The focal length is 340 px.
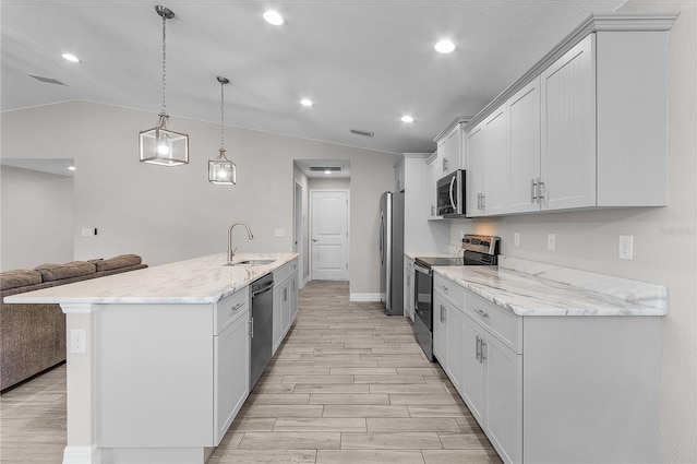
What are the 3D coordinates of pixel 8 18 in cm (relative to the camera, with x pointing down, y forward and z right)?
(-196, 308, -312)

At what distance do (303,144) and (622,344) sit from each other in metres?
4.81

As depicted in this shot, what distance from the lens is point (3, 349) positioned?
2515 millimetres

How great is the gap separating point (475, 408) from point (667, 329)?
3.42 ft

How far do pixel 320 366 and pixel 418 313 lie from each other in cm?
121

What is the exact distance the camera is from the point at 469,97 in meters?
3.12

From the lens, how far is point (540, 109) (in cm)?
192

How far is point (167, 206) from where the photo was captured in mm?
5402

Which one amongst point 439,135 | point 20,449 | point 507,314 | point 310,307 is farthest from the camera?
point 310,307

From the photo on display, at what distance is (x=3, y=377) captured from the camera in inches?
99.0

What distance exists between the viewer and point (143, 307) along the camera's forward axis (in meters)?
1.77

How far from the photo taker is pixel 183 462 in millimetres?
1799

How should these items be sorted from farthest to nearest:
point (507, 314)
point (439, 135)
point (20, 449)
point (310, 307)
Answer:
point (310, 307) > point (439, 135) > point (20, 449) > point (507, 314)

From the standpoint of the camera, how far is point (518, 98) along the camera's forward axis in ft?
7.08

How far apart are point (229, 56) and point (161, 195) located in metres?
3.17

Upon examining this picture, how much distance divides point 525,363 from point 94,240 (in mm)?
6186

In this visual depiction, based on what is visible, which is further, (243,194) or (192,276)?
(243,194)

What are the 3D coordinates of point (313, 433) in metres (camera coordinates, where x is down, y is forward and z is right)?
(1.23, 2.05, -0.21)

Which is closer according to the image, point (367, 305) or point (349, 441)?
point (349, 441)

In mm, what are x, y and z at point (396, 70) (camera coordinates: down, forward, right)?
(-1358, 2819, 403)

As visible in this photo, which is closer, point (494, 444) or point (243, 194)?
point (494, 444)

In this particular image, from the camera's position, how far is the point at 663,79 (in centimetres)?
148

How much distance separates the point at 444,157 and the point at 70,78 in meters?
4.83
